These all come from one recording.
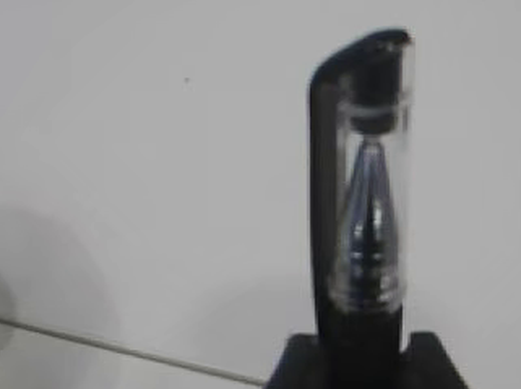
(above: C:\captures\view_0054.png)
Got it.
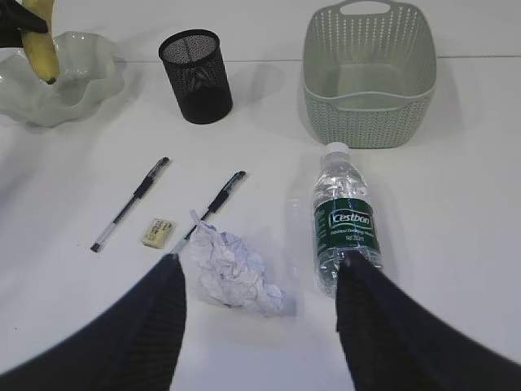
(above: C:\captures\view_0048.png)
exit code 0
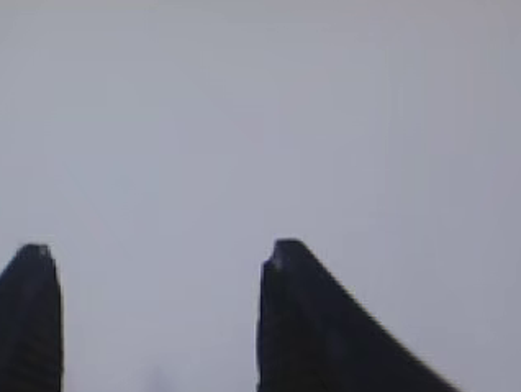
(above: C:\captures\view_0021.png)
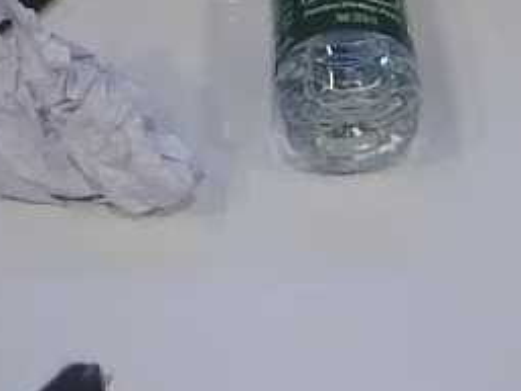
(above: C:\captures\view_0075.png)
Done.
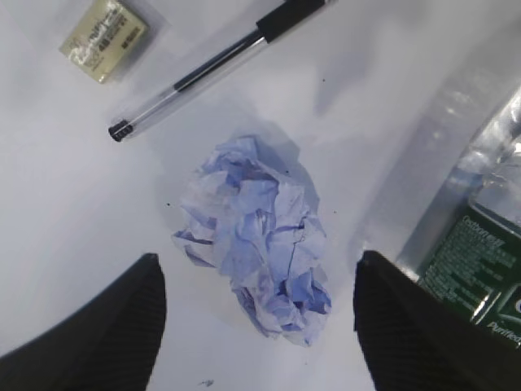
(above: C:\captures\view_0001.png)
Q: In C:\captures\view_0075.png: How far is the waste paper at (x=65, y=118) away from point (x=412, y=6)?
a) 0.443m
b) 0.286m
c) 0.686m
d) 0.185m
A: d
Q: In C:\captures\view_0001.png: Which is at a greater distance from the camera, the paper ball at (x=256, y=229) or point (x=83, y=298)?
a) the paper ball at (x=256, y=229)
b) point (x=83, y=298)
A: b
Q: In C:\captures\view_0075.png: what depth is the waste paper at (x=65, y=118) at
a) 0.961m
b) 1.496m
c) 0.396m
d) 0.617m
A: c
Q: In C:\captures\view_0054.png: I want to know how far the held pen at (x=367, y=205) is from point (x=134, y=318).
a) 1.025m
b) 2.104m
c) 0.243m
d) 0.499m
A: c
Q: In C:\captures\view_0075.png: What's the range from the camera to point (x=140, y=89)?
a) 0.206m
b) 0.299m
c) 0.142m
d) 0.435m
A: d
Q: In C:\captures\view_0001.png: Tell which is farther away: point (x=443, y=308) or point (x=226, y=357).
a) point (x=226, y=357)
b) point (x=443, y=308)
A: a
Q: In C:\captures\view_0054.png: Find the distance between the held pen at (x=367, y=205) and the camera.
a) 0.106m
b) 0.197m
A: a
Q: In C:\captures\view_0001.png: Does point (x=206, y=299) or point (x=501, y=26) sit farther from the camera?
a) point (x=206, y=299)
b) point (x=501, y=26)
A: a
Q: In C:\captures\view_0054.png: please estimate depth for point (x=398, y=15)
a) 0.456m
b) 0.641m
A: a
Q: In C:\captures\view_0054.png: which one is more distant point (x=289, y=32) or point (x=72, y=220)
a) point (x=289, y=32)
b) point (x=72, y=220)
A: a
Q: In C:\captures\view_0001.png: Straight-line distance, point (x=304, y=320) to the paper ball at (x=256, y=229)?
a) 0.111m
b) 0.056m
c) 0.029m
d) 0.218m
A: b
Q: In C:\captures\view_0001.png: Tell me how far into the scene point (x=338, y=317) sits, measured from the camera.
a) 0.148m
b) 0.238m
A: b
